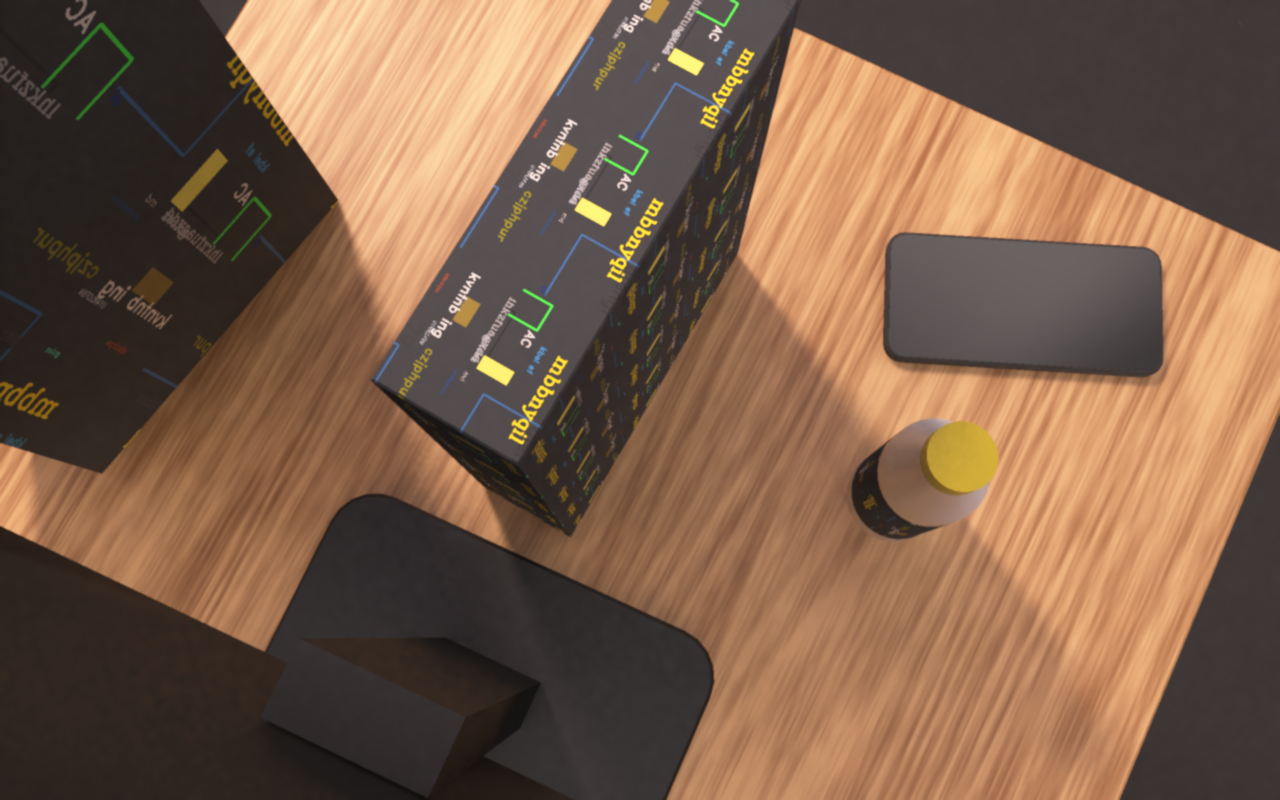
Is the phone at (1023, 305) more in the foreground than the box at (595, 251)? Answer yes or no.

No.

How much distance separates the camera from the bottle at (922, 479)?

52.2cm.

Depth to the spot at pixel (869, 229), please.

67.6cm.

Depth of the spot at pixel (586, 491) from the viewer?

59.4cm.

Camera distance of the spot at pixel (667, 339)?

57.2cm.

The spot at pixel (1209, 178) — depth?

153.0cm.

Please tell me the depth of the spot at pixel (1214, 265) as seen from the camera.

67.2cm.

